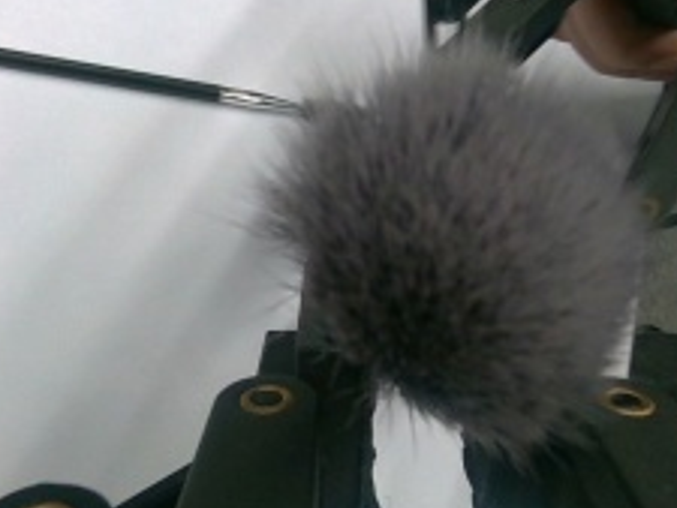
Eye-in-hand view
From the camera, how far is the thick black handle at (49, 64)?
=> 23 cm.
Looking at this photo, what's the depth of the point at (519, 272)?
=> 7 cm.
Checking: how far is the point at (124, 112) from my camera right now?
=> 23 cm.
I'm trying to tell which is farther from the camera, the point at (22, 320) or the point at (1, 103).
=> The point at (1, 103).
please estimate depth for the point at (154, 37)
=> 25 cm.
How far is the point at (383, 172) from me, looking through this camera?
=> 7 cm.
